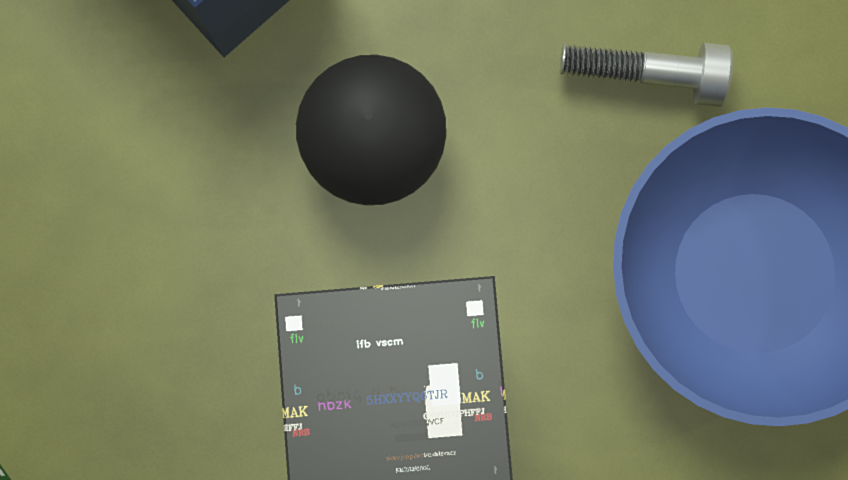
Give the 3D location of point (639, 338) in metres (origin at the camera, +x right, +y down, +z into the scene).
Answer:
(0.075, 0.034, 0.541)

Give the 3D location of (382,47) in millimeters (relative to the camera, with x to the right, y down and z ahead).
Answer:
(-16, -73, 588)

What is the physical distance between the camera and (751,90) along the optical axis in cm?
58.5

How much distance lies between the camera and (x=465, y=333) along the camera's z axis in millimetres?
450

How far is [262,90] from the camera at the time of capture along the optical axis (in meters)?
0.587

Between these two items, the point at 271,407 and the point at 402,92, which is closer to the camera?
the point at 402,92

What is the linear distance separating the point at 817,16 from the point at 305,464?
276 millimetres

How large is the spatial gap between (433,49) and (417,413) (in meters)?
0.186

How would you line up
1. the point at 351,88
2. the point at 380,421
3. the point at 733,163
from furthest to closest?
the point at 733,163
the point at 351,88
the point at 380,421

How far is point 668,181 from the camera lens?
0.562m

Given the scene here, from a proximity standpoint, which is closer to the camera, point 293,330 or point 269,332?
point 293,330

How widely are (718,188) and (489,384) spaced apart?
16.6 centimetres

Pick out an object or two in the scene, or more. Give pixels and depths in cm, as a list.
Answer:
- bolt (659, 69): 56.9 cm
- bowl (743, 266): 57.4 cm

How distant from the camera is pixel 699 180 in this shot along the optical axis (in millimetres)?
570

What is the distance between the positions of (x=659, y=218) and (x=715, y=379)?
0.202 feet

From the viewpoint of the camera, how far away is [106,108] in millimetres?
586

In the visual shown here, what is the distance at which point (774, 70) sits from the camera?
0.586 metres

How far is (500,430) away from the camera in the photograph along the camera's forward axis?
44.6cm
